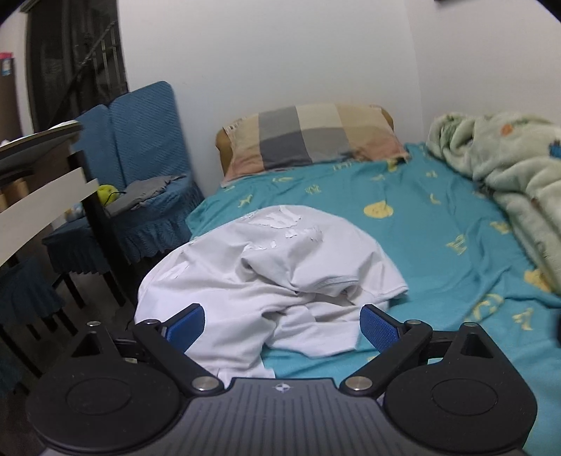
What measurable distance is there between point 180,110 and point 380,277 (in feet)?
4.323

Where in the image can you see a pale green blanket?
(508, 175)

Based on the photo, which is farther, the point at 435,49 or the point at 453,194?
the point at 435,49

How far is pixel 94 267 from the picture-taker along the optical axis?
102.8cm

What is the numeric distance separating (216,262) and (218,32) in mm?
1295

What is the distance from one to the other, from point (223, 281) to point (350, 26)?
140.0 cm

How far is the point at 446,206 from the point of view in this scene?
55.0 cm

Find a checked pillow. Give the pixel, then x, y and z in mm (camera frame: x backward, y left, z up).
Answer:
(309, 137), at (-978, -97, 421)

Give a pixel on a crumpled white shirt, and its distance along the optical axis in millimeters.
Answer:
[267, 281], 309 millimeters

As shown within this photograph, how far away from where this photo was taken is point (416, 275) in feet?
1.203

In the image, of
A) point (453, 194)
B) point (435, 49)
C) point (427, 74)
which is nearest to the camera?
point (453, 194)

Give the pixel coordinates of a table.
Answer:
(42, 140)

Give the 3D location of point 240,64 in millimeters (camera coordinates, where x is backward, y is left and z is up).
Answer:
(-1071, 219, 893)

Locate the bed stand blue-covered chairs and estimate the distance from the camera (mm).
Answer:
(140, 147), 1170 mm

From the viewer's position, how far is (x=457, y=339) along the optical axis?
7.5 cm

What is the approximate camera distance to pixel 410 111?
3.872ft

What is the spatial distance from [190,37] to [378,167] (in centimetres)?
115.1

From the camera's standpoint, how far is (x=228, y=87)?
1.126 meters

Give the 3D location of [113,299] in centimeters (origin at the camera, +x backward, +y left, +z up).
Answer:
(-118.7, 93.4, -30.3)

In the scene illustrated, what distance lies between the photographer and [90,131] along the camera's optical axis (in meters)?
1.058

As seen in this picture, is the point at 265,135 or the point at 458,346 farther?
the point at 265,135

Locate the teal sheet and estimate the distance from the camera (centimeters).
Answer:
(438, 246), 42.0 centimeters

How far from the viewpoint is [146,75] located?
1058 millimetres
